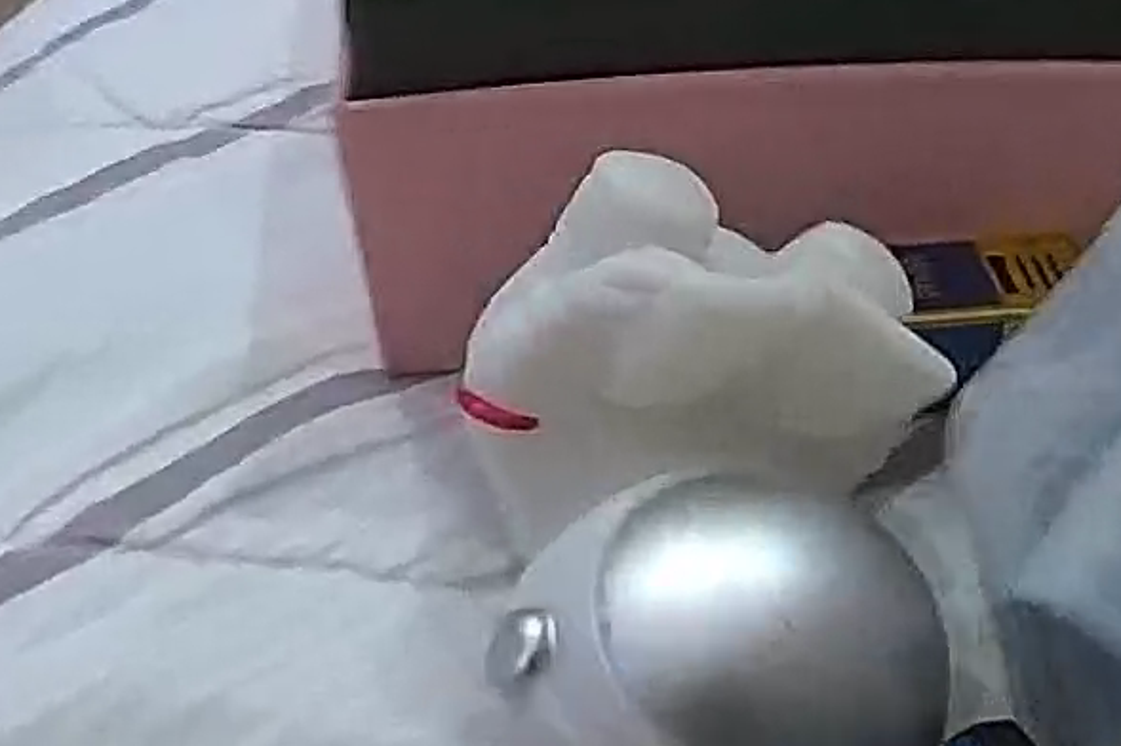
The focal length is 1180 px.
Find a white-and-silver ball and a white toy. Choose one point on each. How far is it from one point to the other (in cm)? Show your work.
White-and-silver ball: pixel (720, 665), depth ≈ 9.2 cm
White toy: pixel (646, 347), depth ≈ 10.7 cm
Gap across the image ≈ 2.7 cm
Depth gap = 10.7 − 9.2 = 1.5 cm
Distance = √(gap across the image² + depth gap²) = √(2.7² + 1.5²) = 3.1 cm
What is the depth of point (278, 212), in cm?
19.1
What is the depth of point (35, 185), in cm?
20.4
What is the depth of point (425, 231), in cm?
15.0
